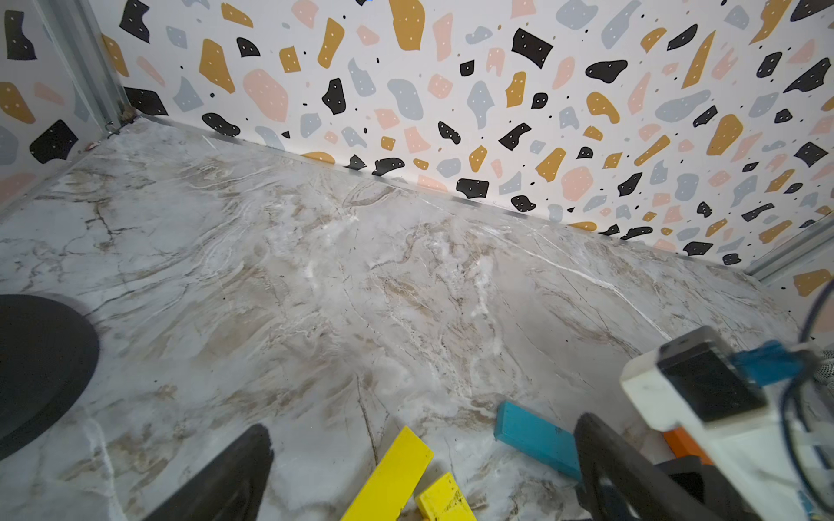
Operator: What's the forward offset of the long yellow block located at (383,496) from the fingertips along the tool axis (cm)? A rough figure will do. Answer in JSON.
Robot: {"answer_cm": 5}
Operator: Operator question: is the long yellow block located at (383,496) to the gripper's left in this view? Answer in JSON.
Robot: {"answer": true}
Operator: Determine the vertical component, in the gripper camera image, of the long yellow block located at (383,496)'s offset from the gripper's pointing line. Measure in cm. A rough figure will do. Answer in JSON. Use signs: + is down.
Robot: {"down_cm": 13}
Operator: How far is the blue block located at (531,435) from my fingertips (cm)? A rough figure will do. Answer in JSON.
Robot: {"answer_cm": 21}
